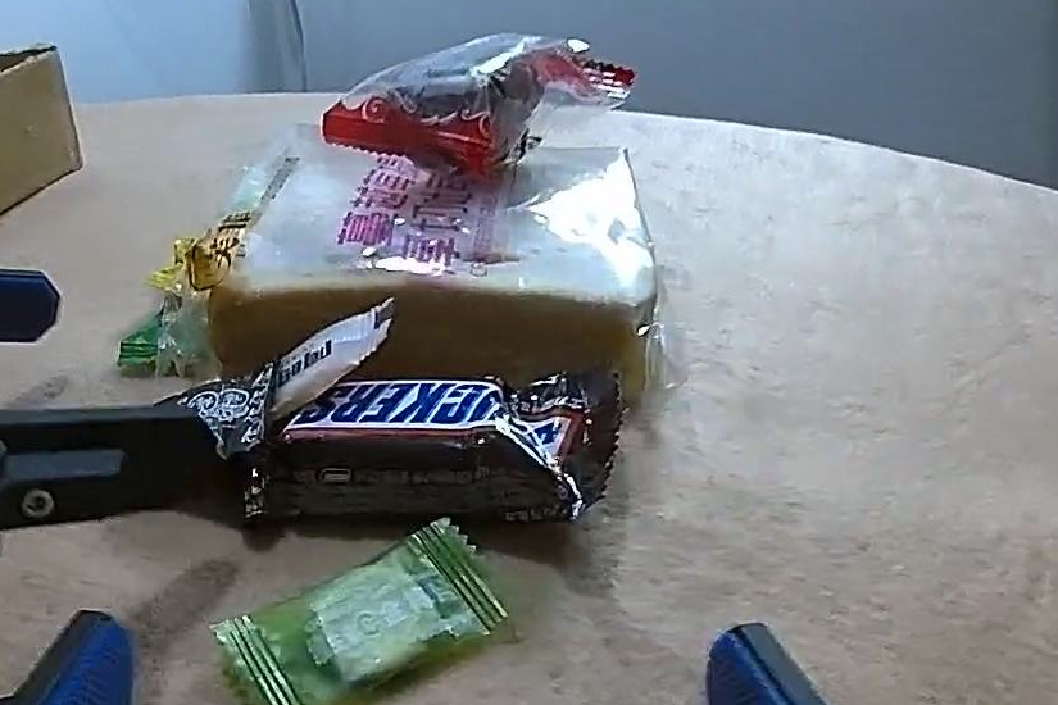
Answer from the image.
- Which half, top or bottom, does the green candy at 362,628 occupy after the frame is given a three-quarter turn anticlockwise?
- Top.
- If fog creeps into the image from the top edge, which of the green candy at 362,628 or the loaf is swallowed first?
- The loaf.
